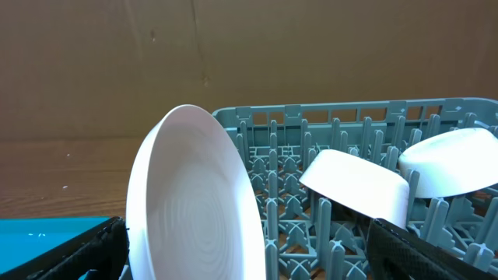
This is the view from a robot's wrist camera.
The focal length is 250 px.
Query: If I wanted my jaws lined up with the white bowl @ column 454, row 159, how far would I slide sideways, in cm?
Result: 23.1 centimeters to the right.
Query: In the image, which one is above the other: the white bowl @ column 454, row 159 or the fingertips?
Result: The white bowl @ column 454, row 159.
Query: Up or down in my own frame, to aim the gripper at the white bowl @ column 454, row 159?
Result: Down.
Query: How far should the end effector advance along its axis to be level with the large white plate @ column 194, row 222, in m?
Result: ~0.079 meters.
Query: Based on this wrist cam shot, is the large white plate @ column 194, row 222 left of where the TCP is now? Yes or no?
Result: Yes.
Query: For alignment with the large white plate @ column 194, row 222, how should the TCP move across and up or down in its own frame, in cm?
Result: 4.1 centimeters to the left; 6.8 centimeters down.
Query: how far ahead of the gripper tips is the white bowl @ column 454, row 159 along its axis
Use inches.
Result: ~6.9 inches.
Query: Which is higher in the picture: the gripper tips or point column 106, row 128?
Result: Point column 106, row 128.
